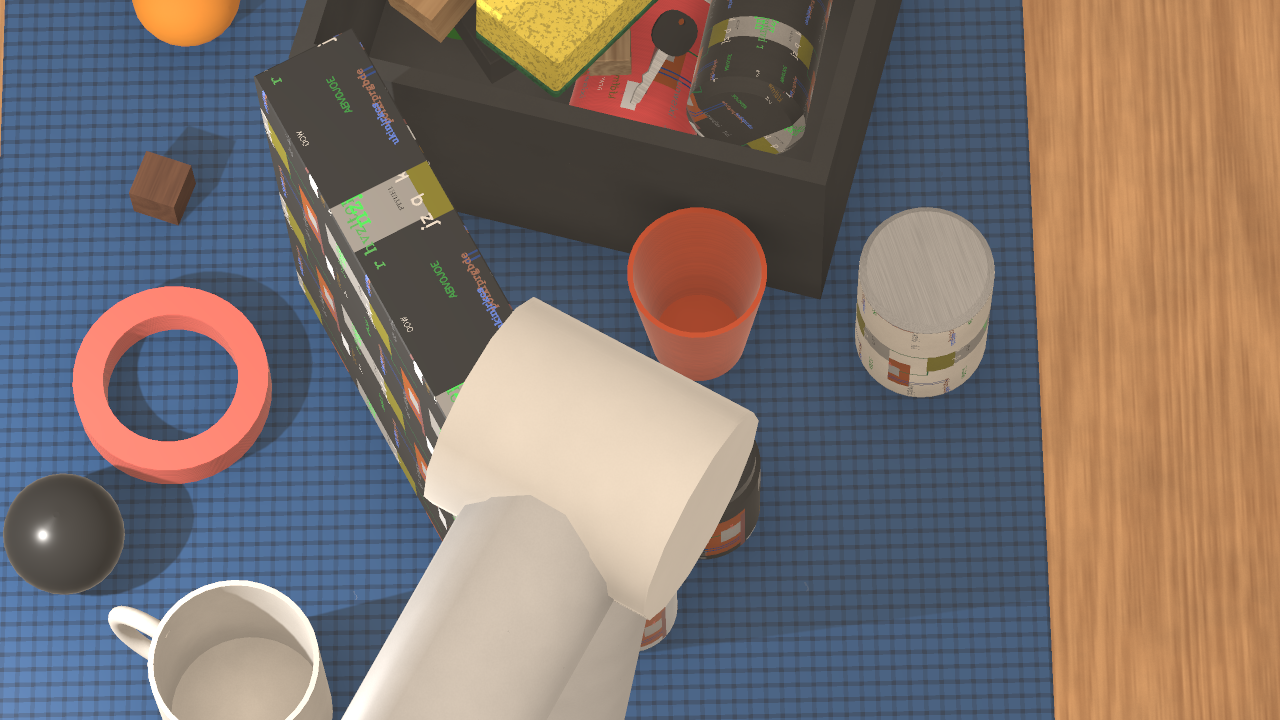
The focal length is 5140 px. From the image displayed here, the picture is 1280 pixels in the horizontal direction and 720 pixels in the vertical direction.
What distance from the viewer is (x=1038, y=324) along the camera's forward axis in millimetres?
3752

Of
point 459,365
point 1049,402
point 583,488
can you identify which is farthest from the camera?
point 1049,402

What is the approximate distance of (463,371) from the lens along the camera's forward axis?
8.477 ft

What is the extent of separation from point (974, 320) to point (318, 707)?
414 mm

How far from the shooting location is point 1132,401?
12.238ft

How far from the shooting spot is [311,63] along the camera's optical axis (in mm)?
2644

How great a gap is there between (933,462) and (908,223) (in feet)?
0.491

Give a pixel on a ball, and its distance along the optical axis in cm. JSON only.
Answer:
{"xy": [63, 534], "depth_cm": 280.1}

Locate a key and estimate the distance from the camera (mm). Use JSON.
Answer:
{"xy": [667, 44], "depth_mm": 2866}

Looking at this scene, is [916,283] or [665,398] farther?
[916,283]

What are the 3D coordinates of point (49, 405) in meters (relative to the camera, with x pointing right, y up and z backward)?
(-0.333, -0.026, -2.897)

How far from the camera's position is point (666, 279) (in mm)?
2879

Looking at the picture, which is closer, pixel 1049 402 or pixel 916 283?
pixel 916 283

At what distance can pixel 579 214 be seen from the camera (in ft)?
9.470

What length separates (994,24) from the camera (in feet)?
9.738

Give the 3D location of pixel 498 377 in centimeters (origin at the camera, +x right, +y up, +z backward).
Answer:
(-6.1, -0.8, -221.9)

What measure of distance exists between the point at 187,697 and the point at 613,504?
26.80 inches

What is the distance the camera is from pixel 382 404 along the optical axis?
2.815 meters

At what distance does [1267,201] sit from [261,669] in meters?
1.196
